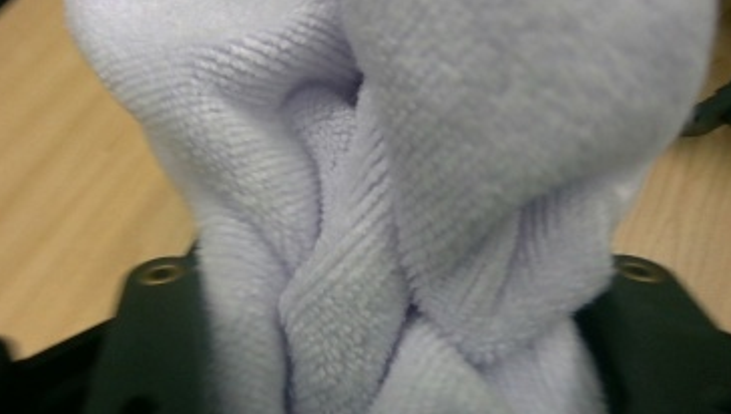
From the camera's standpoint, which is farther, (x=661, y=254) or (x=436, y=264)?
(x=661, y=254)

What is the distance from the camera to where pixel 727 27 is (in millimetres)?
258

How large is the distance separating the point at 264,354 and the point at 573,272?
49mm

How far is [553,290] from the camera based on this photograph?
0.066 metres

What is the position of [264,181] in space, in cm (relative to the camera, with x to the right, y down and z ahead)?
(-1.7, -0.4, 7.1)

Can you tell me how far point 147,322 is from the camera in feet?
0.207

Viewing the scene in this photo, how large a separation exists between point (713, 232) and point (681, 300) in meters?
0.180

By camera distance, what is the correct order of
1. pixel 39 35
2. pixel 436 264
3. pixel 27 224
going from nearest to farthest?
pixel 436 264, pixel 27 224, pixel 39 35

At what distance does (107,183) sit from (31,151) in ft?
0.221

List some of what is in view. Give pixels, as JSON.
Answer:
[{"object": "bunched towel", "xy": [390, 165]}]

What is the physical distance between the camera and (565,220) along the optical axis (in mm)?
64

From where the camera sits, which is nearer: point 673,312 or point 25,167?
point 673,312

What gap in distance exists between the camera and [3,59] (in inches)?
12.20

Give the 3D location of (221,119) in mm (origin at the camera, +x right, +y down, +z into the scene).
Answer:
(-23, -14, 69)

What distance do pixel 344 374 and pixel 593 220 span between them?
0.146ft

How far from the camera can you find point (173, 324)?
0.206 ft

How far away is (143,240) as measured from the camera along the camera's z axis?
234mm

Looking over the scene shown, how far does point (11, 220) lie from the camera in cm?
24.8
